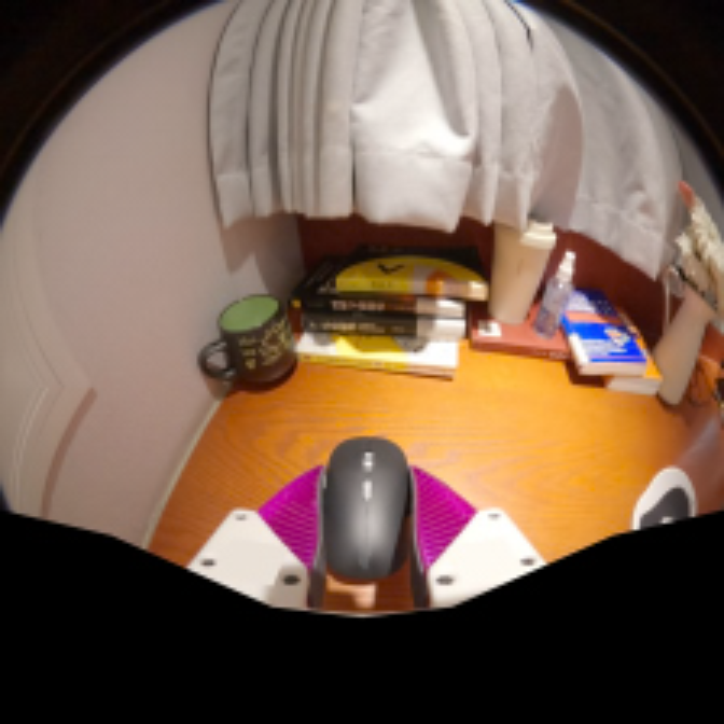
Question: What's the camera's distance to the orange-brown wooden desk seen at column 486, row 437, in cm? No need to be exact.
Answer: About 28 cm from the camera.

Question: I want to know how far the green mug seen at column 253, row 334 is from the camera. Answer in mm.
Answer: It's about 295 mm away.

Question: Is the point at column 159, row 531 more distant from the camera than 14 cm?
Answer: yes

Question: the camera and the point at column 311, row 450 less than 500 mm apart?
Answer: yes

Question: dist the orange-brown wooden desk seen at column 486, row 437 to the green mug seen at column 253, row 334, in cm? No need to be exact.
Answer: I'd say 28 cm.

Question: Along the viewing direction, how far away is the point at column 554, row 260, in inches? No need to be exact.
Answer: The point at column 554, row 260 sits about 16 in away.

